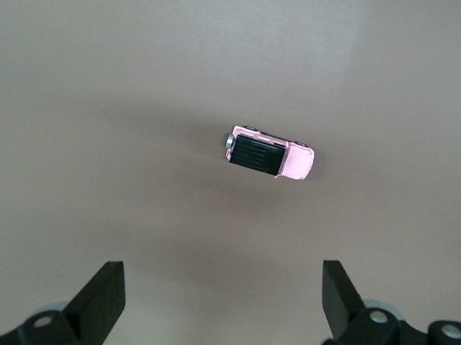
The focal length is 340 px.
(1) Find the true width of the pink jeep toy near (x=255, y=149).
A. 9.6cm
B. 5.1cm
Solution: B
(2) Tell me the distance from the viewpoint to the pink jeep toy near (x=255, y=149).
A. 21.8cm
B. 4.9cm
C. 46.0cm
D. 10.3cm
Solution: C
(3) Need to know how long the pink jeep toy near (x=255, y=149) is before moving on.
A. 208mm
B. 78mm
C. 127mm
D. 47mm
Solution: C
